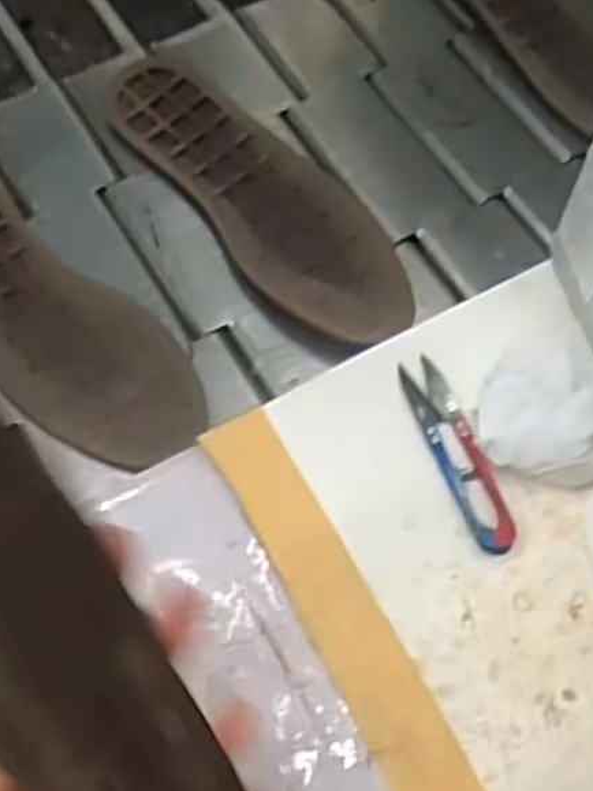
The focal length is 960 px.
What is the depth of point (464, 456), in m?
0.442
